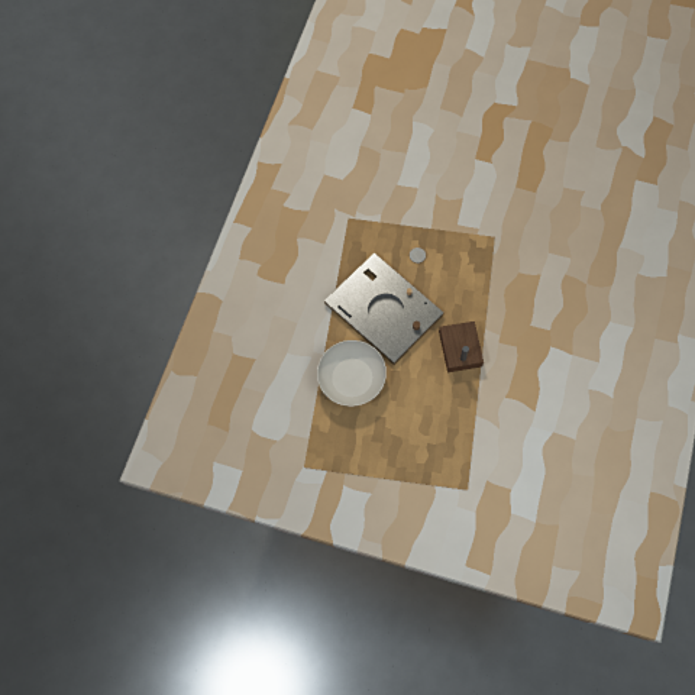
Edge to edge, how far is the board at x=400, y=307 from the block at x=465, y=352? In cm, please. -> 1.2
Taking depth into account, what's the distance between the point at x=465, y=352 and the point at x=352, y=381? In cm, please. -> 16.1
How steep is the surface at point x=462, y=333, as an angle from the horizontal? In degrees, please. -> 0
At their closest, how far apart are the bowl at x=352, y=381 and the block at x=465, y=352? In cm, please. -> 8.4
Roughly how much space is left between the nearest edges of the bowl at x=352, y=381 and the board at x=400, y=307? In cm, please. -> 1.3
